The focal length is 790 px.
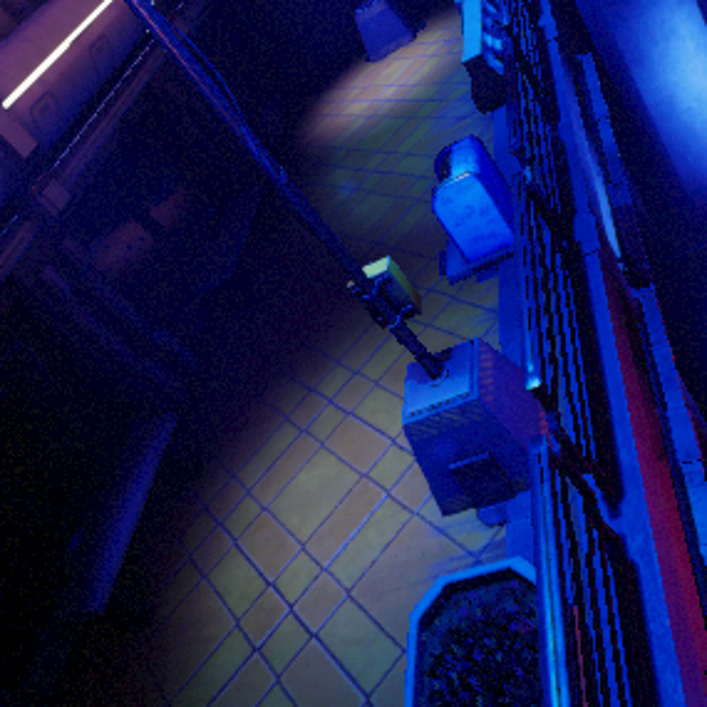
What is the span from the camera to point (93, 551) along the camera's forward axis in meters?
8.41

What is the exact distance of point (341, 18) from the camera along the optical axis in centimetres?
1704

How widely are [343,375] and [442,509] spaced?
276cm

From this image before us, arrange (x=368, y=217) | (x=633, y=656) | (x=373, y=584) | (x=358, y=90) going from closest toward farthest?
(x=633, y=656)
(x=373, y=584)
(x=368, y=217)
(x=358, y=90)

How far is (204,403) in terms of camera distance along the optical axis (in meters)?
10.7

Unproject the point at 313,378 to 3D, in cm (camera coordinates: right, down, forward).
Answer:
(-44, 27, 958)

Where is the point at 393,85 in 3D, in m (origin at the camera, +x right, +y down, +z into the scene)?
(0.79, -5.12, 14.74)

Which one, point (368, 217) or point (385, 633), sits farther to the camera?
point (368, 217)

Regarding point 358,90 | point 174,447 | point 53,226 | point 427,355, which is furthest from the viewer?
point 358,90

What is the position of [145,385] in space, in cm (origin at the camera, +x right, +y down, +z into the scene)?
(-267, 38, 1050)

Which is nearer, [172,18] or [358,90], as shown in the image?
[172,18]

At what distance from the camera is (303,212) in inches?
216

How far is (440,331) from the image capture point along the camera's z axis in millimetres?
8715

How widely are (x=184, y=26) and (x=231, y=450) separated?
24.7 feet

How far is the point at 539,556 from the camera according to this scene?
162 inches

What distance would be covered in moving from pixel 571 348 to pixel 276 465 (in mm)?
3626

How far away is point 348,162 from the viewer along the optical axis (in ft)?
44.2

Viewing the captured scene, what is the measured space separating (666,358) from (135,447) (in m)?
5.98

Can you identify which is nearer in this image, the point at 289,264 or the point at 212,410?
the point at 212,410

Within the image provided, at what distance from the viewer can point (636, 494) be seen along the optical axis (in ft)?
18.1

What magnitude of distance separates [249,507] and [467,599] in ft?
12.6

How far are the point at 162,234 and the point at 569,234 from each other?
7085 millimetres

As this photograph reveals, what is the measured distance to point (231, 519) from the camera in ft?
28.5
